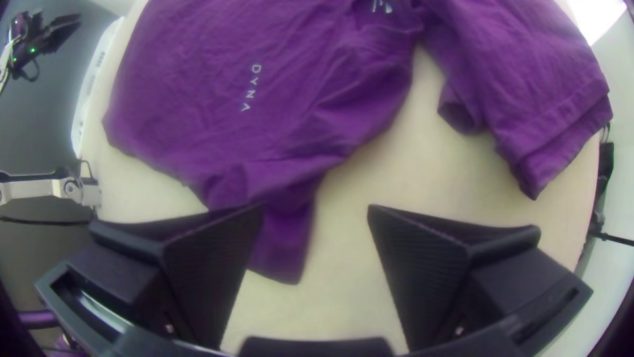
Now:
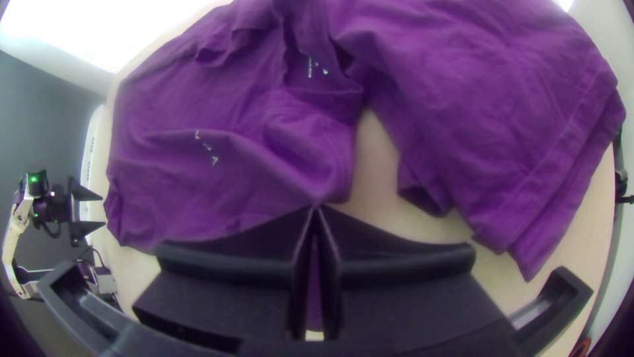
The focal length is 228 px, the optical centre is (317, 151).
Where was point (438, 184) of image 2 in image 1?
[475, 103]
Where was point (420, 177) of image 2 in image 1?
[461, 96]
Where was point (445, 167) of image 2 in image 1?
[482, 89]
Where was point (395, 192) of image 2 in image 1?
[434, 109]
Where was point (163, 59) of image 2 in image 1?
out of view
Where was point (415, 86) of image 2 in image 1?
[469, 31]
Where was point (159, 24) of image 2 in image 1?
out of view
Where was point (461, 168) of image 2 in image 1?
[493, 93]
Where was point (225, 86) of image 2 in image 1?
out of view
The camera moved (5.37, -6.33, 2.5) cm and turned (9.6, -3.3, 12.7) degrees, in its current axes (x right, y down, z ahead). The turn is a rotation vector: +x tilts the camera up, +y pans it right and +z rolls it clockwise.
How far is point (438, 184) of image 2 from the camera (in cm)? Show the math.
Same point in image 1: (475, 103)
Lens distortion: too large to triangulate
Depth by eye ≈ 12.5 cm
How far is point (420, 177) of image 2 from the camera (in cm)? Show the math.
Same point in image 1: (461, 96)
Lens distortion: too large to triangulate
Depth by eye ≈ 13.6 cm
